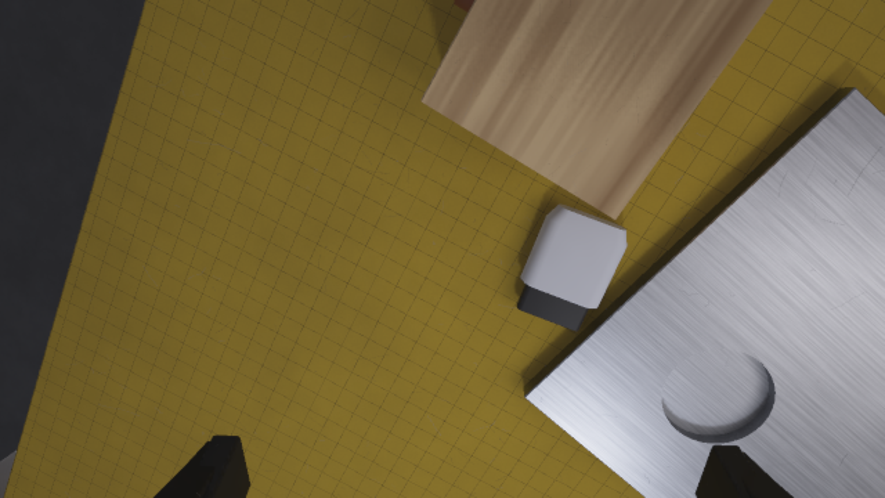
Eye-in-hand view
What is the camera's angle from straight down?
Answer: 17°
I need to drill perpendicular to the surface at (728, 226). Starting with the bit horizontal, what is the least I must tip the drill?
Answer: 90°
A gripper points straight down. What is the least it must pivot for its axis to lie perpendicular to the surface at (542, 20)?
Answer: 0°
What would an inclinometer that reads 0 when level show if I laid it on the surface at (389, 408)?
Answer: 0°
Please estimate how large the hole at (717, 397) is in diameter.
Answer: 0.04 m
